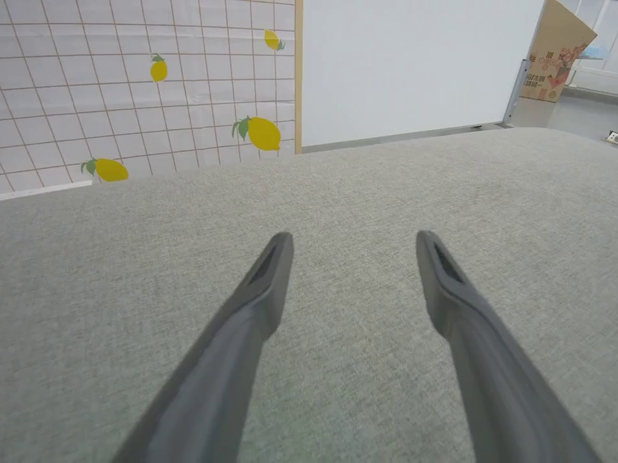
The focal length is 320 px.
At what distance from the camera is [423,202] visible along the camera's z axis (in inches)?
9.02

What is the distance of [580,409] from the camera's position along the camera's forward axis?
0.11 m

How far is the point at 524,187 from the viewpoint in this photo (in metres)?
0.26

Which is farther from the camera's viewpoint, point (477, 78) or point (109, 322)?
point (477, 78)

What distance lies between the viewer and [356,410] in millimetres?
111

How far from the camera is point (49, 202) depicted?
22.4cm

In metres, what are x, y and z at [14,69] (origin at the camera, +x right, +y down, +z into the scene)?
(-0.497, -0.273, 0.541)

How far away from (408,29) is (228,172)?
0.97 m

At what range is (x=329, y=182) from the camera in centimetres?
25.3

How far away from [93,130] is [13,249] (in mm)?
571

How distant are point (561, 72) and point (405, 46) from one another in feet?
7.03

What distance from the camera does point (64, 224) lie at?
20.0cm

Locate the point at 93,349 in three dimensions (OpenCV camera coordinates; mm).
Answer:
(-83, 46, 129)

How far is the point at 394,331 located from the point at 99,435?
0.11m

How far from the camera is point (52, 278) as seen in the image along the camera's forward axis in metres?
0.16

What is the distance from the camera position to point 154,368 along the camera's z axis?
123 mm

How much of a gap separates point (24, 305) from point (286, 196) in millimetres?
151

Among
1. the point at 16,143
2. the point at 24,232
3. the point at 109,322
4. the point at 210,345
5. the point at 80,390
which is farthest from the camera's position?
the point at 16,143

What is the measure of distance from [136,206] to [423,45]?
3.607 feet

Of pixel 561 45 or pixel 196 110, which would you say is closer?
pixel 196 110

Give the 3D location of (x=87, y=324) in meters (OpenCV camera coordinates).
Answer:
(-0.092, 0.039, 0.139)

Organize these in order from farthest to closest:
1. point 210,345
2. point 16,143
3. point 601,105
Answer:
1. point 601,105
2. point 16,143
3. point 210,345
